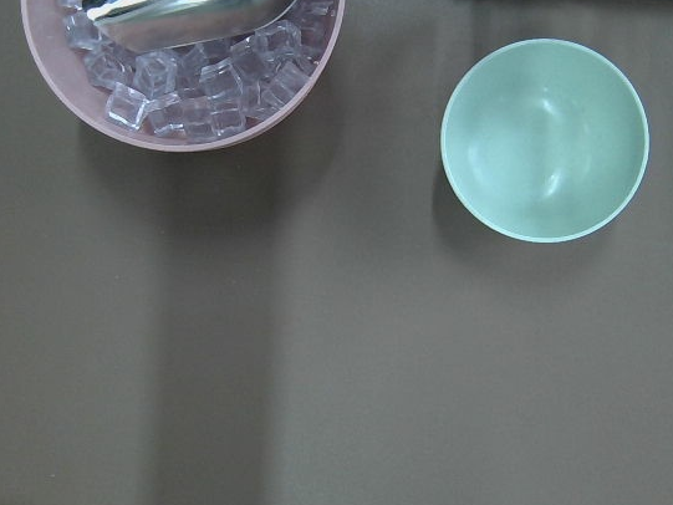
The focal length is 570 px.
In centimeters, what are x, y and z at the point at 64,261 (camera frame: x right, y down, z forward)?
(-20.9, 0.7, 44.2)

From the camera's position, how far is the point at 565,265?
0.432 m

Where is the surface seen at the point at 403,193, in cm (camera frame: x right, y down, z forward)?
(5.1, -4.5, 43.6)

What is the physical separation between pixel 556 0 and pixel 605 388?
0.295 metres

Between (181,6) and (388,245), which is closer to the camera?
(181,6)

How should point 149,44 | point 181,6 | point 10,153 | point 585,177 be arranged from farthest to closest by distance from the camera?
point 10,153
point 585,177
point 149,44
point 181,6

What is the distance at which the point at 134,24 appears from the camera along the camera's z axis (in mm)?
356

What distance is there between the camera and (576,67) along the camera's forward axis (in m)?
0.390

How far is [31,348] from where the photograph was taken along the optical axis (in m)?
0.442

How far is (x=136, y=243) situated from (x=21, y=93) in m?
0.149

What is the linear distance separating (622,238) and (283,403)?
28.3cm

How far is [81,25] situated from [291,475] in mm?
351

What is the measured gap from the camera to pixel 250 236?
0.439 meters

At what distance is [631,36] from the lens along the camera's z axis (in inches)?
17.01

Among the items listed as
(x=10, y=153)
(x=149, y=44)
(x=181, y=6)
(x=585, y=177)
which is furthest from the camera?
(x=10, y=153)

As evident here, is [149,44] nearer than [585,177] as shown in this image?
Yes

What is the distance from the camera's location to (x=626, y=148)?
0.389 m

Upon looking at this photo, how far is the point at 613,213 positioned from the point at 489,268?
96mm

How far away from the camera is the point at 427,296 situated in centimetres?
43.5

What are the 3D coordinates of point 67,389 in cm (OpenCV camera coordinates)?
(-20.5, 10.5, 44.1)

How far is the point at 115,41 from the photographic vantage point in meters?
0.367

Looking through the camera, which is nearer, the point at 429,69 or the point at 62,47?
the point at 62,47

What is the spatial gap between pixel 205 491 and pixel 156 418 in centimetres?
6.6
